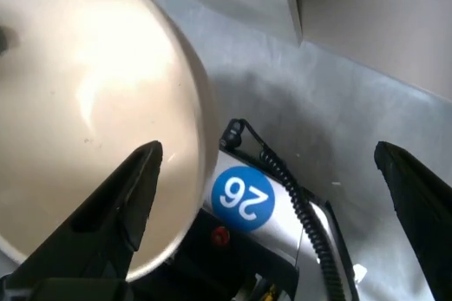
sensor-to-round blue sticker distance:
42.4 cm
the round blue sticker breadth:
9.5 cm
